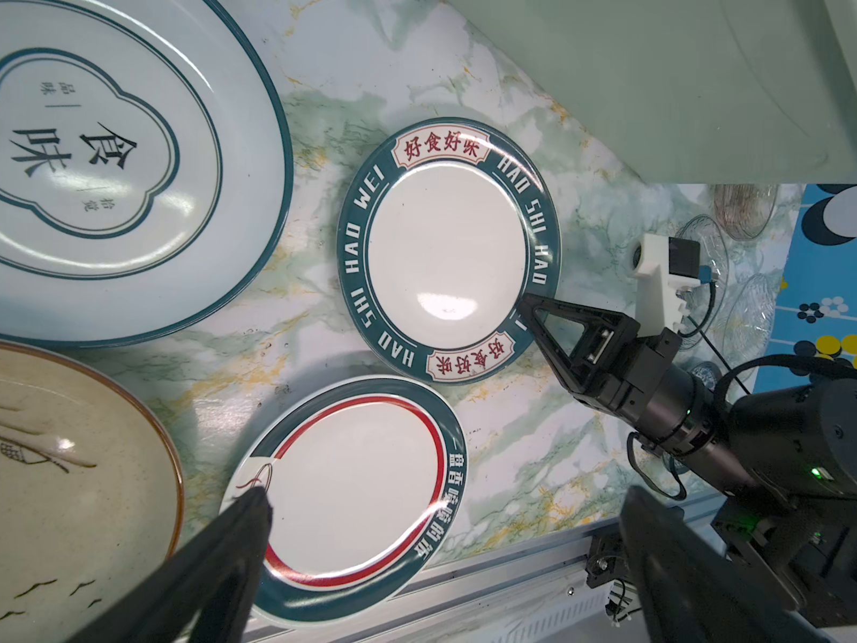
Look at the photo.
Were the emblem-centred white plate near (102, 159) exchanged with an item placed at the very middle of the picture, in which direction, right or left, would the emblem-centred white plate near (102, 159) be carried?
right

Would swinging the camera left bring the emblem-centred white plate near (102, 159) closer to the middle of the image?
yes

